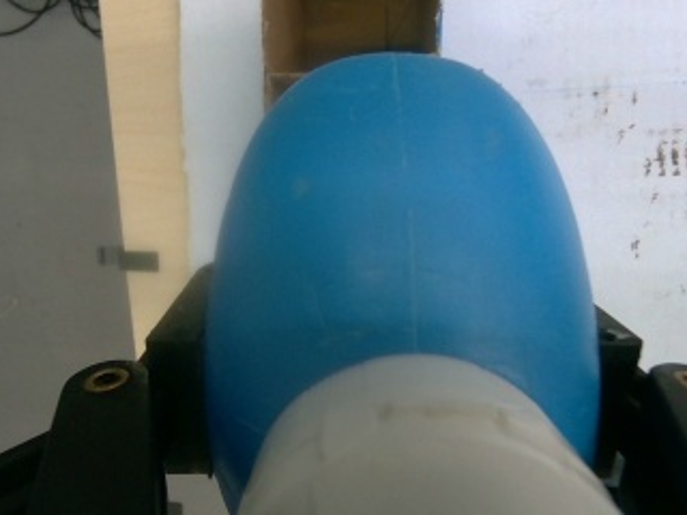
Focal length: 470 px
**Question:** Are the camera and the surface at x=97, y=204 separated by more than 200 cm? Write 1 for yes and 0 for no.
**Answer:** 0

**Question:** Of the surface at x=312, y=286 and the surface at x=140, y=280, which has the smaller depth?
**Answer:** The surface at x=312, y=286.

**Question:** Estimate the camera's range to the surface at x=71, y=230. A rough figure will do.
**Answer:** 118 cm.

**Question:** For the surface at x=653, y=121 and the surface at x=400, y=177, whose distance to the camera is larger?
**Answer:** The surface at x=653, y=121.

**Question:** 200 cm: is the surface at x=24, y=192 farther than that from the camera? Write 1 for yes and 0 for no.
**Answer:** 0

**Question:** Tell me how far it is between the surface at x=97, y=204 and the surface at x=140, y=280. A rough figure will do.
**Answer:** 80 cm.

